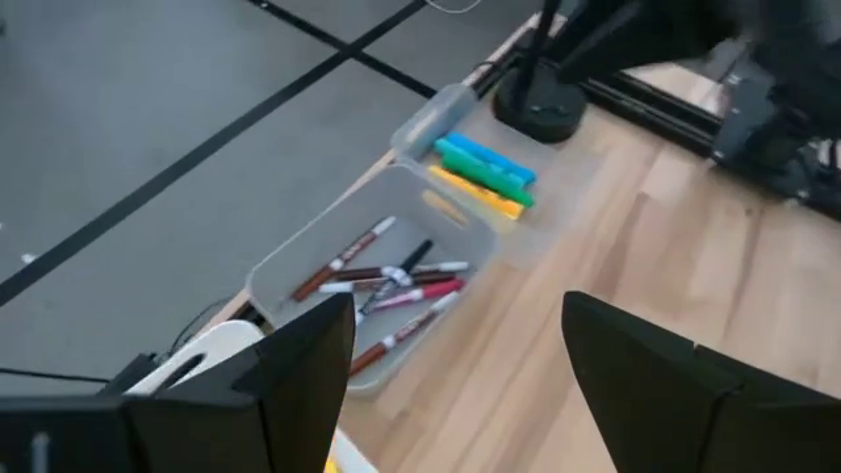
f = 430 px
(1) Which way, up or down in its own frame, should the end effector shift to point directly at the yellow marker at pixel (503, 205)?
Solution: down
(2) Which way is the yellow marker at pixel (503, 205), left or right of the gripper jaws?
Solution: right
